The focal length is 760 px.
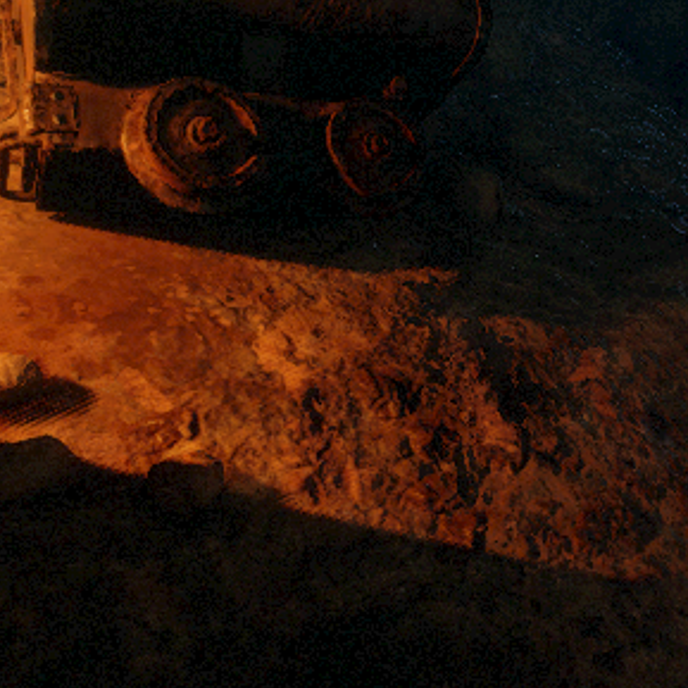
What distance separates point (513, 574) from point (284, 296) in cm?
127

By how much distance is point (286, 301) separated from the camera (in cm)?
282

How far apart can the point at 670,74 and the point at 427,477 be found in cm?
444

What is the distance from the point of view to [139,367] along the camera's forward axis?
2491 mm

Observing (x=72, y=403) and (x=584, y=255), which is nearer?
(x=72, y=403)

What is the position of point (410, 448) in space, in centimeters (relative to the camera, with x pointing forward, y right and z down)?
(249, 23, 34)

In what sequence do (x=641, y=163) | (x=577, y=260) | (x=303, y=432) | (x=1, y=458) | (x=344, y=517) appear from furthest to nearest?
(x=641, y=163) > (x=577, y=260) > (x=303, y=432) > (x=344, y=517) > (x=1, y=458)

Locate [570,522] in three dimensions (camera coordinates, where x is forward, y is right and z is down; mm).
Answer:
(2381, 741, 580)

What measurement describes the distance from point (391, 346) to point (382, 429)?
0.37m

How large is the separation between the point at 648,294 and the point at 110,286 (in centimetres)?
221

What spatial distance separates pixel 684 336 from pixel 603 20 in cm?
351

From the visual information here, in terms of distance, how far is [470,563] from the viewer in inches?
88.0

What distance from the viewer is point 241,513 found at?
2.23 meters

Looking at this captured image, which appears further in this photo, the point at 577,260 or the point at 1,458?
the point at 577,260

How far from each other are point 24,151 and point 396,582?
5.43 feet

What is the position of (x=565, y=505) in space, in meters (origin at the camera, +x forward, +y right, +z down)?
(2.44, 0.74, 0.54)

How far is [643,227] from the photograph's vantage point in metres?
3.66

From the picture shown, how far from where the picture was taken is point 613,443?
267 cm

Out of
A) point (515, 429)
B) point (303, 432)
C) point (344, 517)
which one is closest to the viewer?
point (344, 517)

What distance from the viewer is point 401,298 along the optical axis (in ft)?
9.62

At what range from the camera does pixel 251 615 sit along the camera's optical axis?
2.04 metres

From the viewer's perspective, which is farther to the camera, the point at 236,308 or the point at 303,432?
the point at 236,308

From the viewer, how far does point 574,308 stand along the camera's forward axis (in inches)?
123
